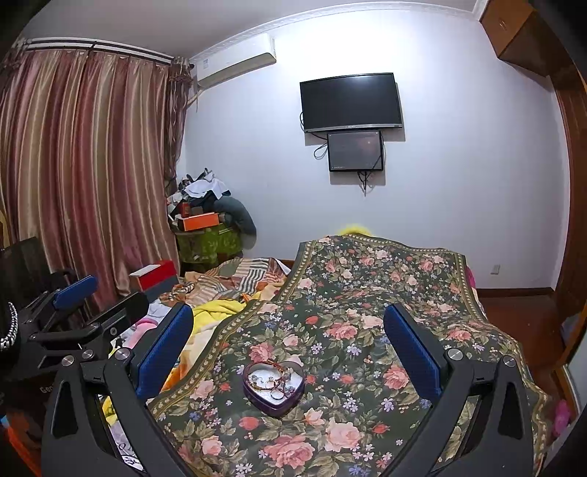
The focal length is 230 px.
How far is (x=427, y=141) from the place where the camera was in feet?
4.14

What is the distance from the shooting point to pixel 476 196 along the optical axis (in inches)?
47.26

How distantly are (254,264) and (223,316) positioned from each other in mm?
701

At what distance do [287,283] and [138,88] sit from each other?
7.267 feet

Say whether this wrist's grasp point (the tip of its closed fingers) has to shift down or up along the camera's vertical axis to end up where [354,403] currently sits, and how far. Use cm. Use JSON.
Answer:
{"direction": "down", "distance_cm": 21.5}

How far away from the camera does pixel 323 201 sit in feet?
5.66

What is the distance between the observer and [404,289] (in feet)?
2.35

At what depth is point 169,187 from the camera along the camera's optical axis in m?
2.01

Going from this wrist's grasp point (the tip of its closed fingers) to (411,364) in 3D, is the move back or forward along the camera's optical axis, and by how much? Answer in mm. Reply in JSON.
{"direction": "back", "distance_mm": 46}

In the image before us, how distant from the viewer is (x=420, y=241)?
148.5 cm

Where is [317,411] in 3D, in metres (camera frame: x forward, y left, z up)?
(0.272, -0.048, -0.257)

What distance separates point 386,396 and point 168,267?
1.31 metres

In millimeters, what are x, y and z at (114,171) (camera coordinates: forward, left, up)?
(1411, 1427, 592)

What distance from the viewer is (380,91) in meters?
1.24

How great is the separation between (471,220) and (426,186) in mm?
456

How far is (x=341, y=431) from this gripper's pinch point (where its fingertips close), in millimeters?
264

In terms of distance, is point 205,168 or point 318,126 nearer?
point 318,126

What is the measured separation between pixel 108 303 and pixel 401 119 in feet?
8.27

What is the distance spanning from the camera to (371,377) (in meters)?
0.33

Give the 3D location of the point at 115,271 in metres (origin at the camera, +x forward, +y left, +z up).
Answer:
(1.403, 1.344, -0.223)

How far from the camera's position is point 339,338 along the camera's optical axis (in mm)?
407

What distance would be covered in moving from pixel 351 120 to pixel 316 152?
1.225 ft

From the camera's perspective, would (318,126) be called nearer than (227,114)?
Yes

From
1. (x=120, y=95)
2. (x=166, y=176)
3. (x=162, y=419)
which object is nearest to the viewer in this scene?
(x=162, y=419)

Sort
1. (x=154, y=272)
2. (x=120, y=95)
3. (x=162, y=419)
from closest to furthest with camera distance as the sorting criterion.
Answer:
(x=162, y=419), (x=154, y=272), (x=120, y=95)

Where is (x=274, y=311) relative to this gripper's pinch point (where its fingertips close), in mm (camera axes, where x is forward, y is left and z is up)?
(414, 31, -132)
